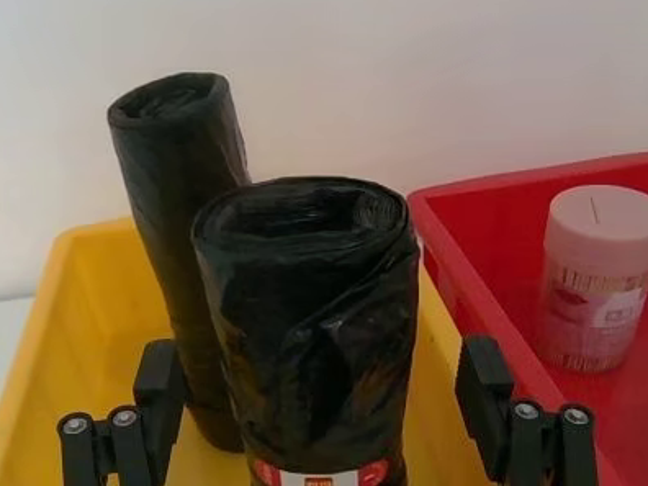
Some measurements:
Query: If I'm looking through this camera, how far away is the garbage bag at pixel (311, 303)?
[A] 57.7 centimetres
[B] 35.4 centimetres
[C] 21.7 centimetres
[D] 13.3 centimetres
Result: D
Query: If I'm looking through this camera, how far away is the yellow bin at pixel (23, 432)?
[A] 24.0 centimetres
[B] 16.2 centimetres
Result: A
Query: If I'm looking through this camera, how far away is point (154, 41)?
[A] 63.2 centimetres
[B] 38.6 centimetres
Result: B
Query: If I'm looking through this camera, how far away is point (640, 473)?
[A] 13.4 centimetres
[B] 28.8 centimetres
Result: B
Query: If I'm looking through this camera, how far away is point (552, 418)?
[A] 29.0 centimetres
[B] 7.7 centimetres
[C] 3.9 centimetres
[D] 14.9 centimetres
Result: D
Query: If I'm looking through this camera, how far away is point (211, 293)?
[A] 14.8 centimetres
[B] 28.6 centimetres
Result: A
